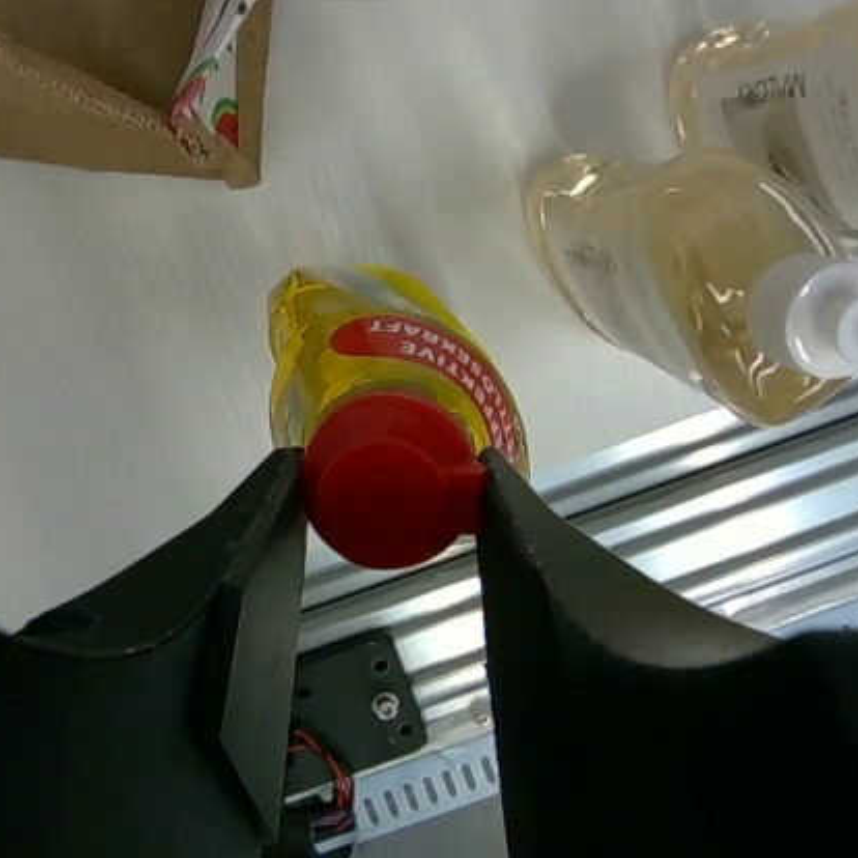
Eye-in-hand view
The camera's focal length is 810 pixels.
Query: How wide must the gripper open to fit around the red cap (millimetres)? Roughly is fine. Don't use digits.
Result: Twenty-nine millimetres.
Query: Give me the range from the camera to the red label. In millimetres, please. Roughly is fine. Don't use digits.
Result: One hundred seventy-six millimetres.
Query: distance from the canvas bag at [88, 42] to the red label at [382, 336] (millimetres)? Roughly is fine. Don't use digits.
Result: Two hundred twenty-eight millimetres.
